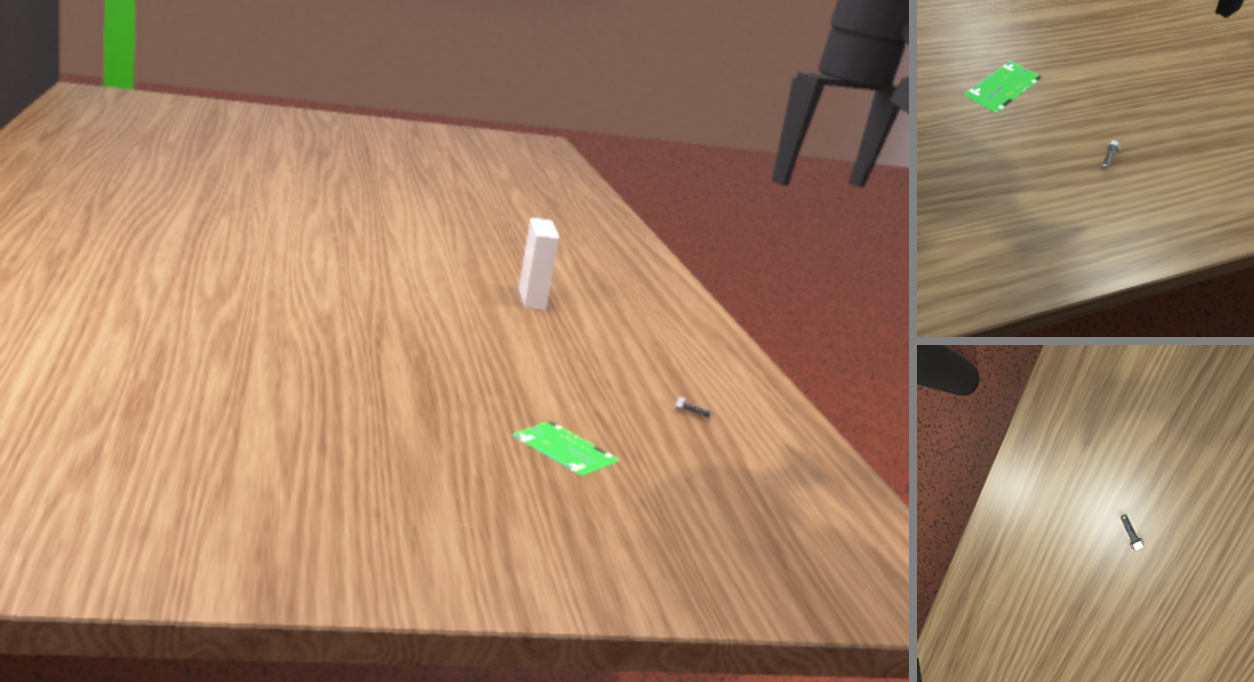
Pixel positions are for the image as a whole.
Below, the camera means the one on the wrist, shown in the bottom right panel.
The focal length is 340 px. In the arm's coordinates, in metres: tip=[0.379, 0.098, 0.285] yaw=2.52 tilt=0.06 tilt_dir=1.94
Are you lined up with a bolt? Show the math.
Bolt: pixel (1131, 533)
Where the gripper would land: (1080, 495)
Gap right in the picture: about 0.050 m
Gap up in the picture: about -0.039 m
Picture right, in the arm's axes = (cos(yaw), sin(yaw)) = (cos(2.52), sin(2.52)) = (-0.813, 0.582)
Picture up, in the arm's axes = (-sin(yaw), cos(yaw)) = (-0.582, -0.813)
Move = gap right * picture right + gap up * picture up = 0.050 * (-0.813, 0.582) + (-0.039) * (-0.582, -0.813) = (-0.018, 0.061) m
Target = tip + move = (0.379, 0.098) + (-0.018, 0.061) = (0.361, 0.159) m
Length of the move = sqrt((-0.018)^2 + 0.061^2) = 0.064 m
Lined up (within 0.02 m)? 0.064 >= 0.02, so no
